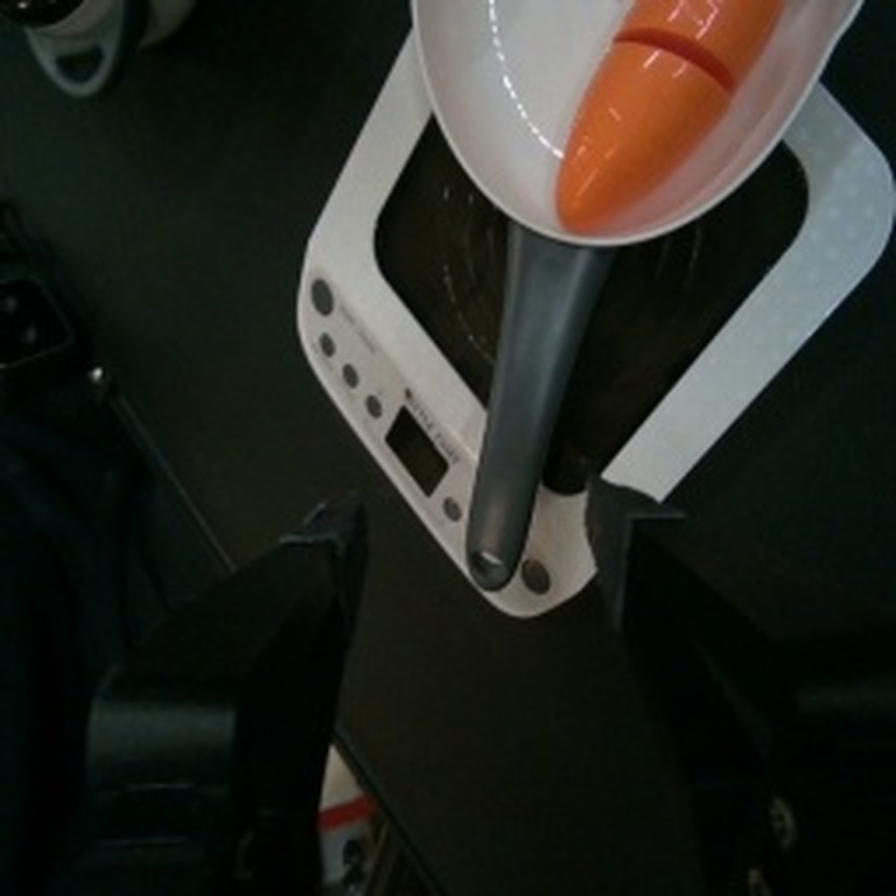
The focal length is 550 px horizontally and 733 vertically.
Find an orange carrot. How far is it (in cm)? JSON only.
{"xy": [666, 110], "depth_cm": 14.8}
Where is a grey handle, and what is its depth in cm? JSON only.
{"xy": [540, 355], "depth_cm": 17.9}
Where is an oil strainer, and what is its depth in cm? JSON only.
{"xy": [526, 89], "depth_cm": 18.6}
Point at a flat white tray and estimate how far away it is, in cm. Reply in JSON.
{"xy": [379, 334], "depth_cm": 23.7}
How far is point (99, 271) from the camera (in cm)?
32.9
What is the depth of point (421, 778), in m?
0.288
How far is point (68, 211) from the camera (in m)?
0.332
